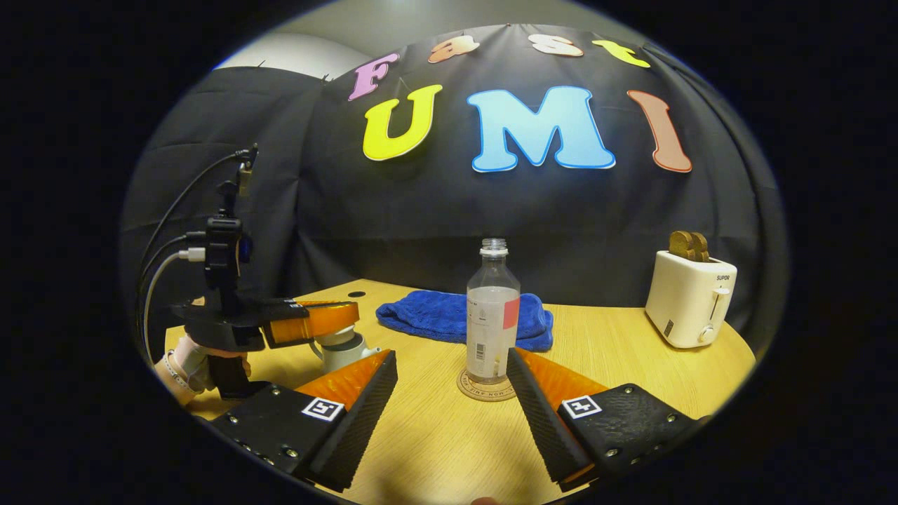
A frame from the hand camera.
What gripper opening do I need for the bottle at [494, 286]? Roughly 55 mm.
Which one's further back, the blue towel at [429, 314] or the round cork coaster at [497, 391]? It would be the blue towel.
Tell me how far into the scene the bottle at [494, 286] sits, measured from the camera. I'd estimate 226 mm.
